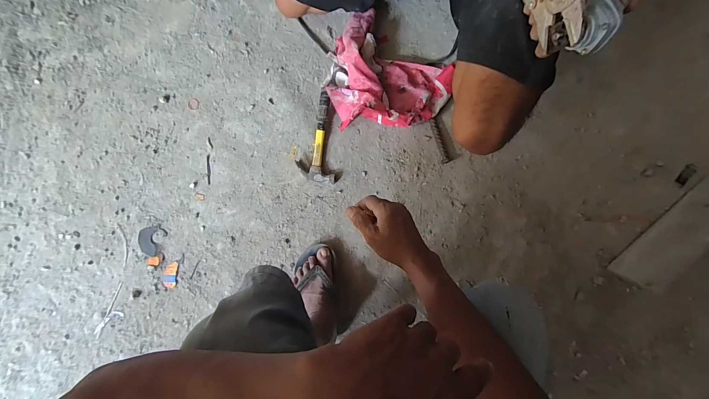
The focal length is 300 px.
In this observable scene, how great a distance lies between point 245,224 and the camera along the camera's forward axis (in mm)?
769

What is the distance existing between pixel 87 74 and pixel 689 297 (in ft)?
5.230

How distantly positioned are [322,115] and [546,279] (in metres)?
0.658

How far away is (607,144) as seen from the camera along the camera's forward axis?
2.296 feet

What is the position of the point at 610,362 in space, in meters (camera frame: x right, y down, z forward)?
(0.595, 0.380, 0.696)

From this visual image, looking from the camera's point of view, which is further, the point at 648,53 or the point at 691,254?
the point at 648,53

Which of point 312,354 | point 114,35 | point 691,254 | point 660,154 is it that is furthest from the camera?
point 114,35

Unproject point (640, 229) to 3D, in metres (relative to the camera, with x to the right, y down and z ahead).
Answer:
(0.662, 0.070, 0.692)

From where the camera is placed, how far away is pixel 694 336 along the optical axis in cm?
68.7

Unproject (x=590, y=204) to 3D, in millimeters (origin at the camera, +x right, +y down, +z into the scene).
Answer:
(559, 12, 709)

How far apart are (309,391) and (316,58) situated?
735 mm

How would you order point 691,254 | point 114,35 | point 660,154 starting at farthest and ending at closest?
point 114,35 → point 660,154 → point 691,254

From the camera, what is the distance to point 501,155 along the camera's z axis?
0.715 metres

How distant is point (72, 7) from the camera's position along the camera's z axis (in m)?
0.783

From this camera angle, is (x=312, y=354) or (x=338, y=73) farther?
(x=338, y=73)

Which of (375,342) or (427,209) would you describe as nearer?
(375,342)

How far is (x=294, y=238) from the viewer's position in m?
0.749

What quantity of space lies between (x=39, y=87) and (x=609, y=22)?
4.109 feet

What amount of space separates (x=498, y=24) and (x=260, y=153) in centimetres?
57.1

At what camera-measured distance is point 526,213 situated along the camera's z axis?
0.706 metres

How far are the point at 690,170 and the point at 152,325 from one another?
136.7 cm

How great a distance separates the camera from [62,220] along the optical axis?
0.806 metres

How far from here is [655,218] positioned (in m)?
0.689
